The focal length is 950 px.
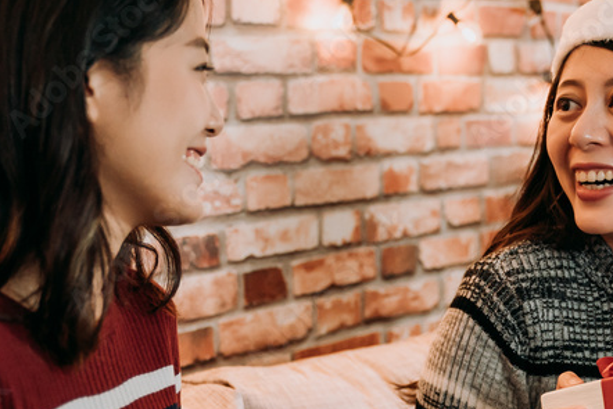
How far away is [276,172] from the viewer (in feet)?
6.69

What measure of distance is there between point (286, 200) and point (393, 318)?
17.5 inches

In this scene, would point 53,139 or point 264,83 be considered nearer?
point 53,139

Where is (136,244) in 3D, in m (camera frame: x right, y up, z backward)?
(-0.18, -0.05, -1.07)

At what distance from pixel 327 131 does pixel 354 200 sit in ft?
0.56

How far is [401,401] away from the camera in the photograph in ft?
5.76

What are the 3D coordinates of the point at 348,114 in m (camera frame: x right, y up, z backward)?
(0.10, 0.20, -2.17)

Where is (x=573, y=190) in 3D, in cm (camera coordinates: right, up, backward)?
(38, 2, -135)

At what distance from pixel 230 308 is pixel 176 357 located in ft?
2.80

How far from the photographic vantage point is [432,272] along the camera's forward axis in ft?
7.77

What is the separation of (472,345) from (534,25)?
59.2 inches

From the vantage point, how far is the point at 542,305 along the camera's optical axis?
1.33m

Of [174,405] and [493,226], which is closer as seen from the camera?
[174,405]

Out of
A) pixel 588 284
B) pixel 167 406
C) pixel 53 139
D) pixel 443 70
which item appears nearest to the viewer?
pixel 53 139

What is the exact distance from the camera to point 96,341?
0.87m

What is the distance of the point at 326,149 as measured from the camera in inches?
83.5

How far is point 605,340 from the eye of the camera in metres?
1.34

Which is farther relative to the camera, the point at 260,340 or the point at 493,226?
the point at 493,226

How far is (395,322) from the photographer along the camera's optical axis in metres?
2.30

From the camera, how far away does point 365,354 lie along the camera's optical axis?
1.91m

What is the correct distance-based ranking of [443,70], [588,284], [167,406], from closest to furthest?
[167,406]
[588,284]
[443,70]

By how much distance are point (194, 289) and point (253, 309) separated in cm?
15

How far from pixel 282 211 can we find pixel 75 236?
1.20 meters
